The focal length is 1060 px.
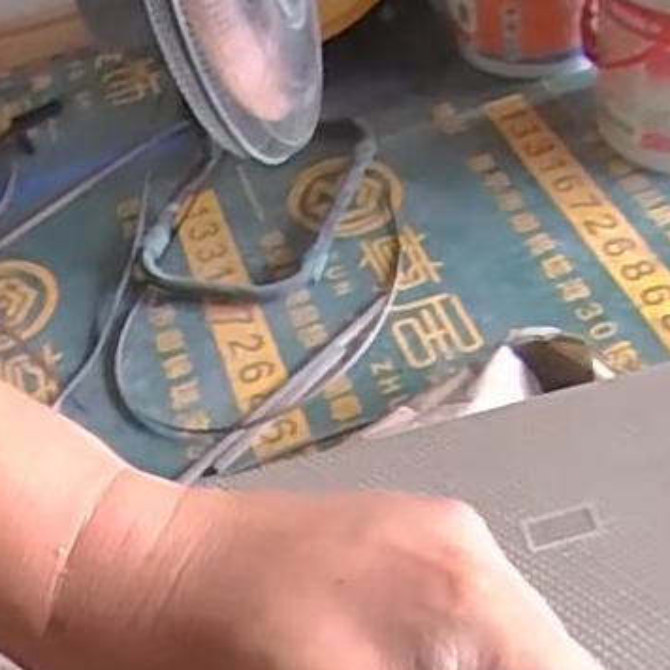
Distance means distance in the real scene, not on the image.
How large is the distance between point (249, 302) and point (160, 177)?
27.9cm

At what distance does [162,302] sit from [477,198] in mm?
461

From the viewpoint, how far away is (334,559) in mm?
220

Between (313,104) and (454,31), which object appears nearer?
(313,104)

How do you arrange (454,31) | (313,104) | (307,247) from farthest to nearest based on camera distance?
(454,31)
(307,247)
(313,104)

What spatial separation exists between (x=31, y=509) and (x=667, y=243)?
1.26 meters

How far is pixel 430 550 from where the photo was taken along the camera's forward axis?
0.726ft

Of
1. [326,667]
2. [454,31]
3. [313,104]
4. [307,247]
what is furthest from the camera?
[454,31]

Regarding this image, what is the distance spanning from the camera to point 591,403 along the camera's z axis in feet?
2.46

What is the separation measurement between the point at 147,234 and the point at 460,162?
1.539 ft

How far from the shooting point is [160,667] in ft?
0.71

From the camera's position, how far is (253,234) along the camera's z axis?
1486 millimetres

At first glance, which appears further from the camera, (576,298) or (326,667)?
(576,298)

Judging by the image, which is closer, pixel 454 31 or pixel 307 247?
pixel 307 247

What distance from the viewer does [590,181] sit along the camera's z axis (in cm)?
146.0

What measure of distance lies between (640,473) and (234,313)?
2.396ft

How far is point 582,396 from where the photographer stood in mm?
758

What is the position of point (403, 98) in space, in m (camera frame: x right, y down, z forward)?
(0.114, -0.394, 1.735)

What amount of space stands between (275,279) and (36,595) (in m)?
1.16

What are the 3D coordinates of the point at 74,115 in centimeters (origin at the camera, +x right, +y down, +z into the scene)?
(-40.2, -33.9, 163.9)

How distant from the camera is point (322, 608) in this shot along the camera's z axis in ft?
0.69

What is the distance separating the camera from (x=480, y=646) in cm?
21.3

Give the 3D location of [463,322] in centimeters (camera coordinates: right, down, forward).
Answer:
(16.0, -1.5, 130.4)
